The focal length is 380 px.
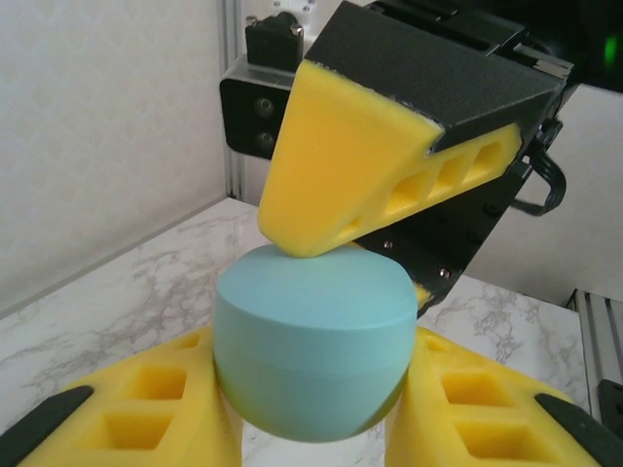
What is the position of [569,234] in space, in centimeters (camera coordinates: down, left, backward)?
(0.4, -42.9, -61.9)

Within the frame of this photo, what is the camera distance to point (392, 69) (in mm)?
77

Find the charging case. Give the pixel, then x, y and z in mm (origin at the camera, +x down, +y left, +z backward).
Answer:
[311, 341], at (17, 0, -58)

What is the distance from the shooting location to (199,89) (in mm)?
742

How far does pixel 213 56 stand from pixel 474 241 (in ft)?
2.431

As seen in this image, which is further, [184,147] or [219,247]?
[184,147]

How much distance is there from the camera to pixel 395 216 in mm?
86

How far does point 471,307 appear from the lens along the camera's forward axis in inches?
23.26

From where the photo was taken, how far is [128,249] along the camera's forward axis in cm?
69.6

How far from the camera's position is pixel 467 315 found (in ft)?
1.884

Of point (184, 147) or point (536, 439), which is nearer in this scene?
point (536, 439)

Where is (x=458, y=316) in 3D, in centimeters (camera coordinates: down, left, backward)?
(12.7, -22.5, -57.1)

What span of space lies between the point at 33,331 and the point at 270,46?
522 millimetres

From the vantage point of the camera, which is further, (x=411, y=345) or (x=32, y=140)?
(x=32, y=140)

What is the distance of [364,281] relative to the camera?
0.241ft

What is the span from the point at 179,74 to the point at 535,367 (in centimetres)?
73.4

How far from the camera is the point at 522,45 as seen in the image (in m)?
0.113

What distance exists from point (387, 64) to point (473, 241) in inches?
3.66
